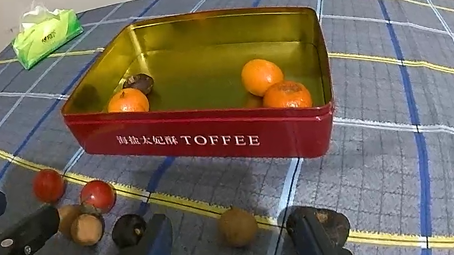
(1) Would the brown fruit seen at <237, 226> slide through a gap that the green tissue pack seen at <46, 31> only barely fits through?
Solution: yes
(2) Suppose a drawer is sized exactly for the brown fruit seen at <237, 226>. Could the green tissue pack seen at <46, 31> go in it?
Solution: no
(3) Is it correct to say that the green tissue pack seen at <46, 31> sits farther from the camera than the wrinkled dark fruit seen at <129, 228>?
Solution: yes
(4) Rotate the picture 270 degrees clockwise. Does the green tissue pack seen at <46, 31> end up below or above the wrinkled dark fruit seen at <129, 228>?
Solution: below
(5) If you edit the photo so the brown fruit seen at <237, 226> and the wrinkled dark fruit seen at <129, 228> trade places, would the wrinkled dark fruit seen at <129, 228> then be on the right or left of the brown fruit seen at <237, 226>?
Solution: right
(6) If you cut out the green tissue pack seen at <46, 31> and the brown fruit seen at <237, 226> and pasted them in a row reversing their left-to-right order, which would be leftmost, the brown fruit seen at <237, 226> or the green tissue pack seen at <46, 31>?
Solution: the brown fruit
